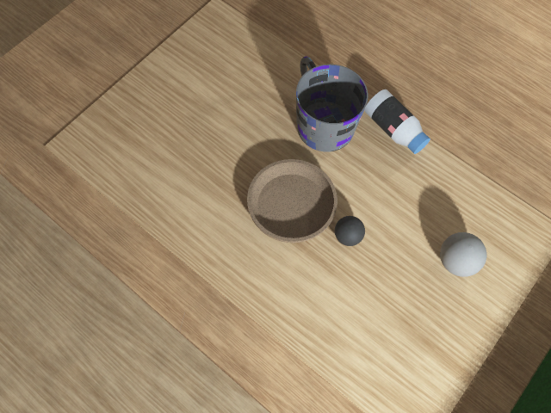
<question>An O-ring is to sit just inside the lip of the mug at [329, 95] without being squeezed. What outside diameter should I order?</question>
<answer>92 mm</answer>
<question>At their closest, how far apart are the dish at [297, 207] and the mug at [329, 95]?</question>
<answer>33 mm</answer>
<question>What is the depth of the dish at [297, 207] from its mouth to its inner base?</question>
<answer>18 mm</answer>
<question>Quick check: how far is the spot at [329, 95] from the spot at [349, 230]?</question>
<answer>220 mm</answer>
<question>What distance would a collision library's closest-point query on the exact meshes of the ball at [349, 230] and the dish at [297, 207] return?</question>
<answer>7 mm</answer>
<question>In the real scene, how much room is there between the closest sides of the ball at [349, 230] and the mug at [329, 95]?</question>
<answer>109 mm</answer>
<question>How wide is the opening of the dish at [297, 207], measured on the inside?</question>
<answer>111 mm</answer>
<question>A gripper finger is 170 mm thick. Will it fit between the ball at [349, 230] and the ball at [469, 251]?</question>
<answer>no</answer>
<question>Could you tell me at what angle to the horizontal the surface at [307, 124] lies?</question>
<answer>86°</answer>
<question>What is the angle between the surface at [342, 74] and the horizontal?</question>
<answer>87°</answer>
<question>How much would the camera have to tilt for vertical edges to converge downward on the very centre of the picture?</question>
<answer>24°</answer>
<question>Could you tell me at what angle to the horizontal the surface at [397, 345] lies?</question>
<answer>0°</answer>
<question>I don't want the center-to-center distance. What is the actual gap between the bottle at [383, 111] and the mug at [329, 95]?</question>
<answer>14 mm</answer>
